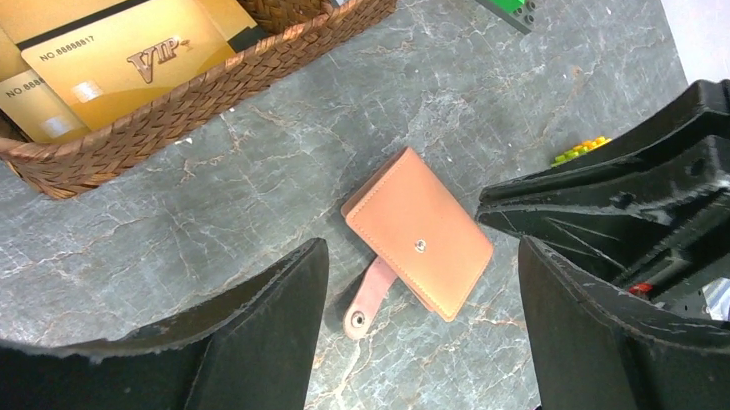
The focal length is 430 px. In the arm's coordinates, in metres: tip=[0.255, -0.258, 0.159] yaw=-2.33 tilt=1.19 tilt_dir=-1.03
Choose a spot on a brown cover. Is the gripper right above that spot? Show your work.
Brown cover: at (404, 213)
Where the gripper would land: (297, 269)
Offset right in the image ~ 0.063 m
Offset up in the image ~ 0.037 m
Image right, in the arm's axes = (cos(yaw), sin(yaw)) = (cos(-2.33), sin(-2.33)) = (-0.688, -0.725)
Image up, in the arm's axes = (-sin(yaw), cos(yaw)) = (0.725, -0.688)
Move = offset right * image right + offset up * image up = 0.063 * (-0.688, -0.725) + 0.037 * (0.725, -0.688) = (-0.017, -0.071) m
Goal = tip + move = (0.255, -0.258) + (-0.017, -0.071) = (0.238, -0.329) m
Distance to move = sqrt((-0.017)**2 + (-0.071)**2) = 0.073 m
Lined up (within 0.02 m)? 0.073 >= 0.02, so no
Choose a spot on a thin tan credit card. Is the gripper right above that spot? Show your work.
Thin tan credit card: at (113, 63)
Where the gripper would land: (297, 269)
Offset right in the image ~ -0.107 m
Offset up in the image ~ 0.100 m
Image right, in the arm's axes = (cos(yaw), sin(yaw)) = (cos(-2.33), sin(-2.33)) = (-0.688, -0.725)
Image up, in the arm's axes = (-sin(yaw), cos(yaw)) = (0.725, -0.688)
Move = offset right * image right + offset up * image up = -0.107 * (-0.688, -0.725) + 0.100 * (0.725, -0.688) = (0.146, 0.009) m
Goal = tip + move = (0.255, -0.258) + (0.146, 0.009) = (0.401, -0.249) m
Distance to move = sqrt(0.146**2 + 0.009**2) = 0.146 m
Lined up (within 0.02 m)? 0.146 >= 0.02, so no
